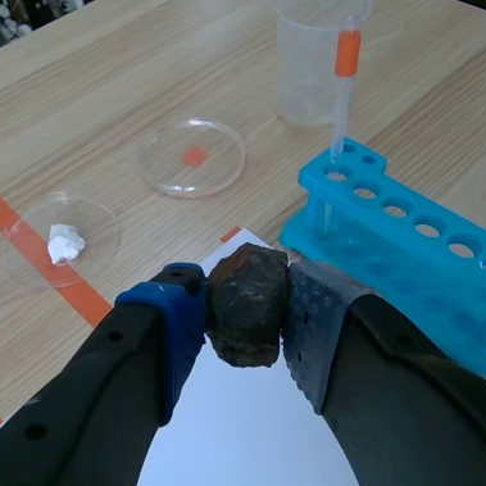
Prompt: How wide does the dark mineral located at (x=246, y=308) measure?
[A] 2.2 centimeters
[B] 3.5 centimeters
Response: [A]

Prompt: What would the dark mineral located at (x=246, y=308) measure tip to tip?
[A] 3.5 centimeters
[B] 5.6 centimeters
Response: [A]

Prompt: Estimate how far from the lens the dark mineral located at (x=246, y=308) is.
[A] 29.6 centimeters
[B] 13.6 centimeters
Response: [B]

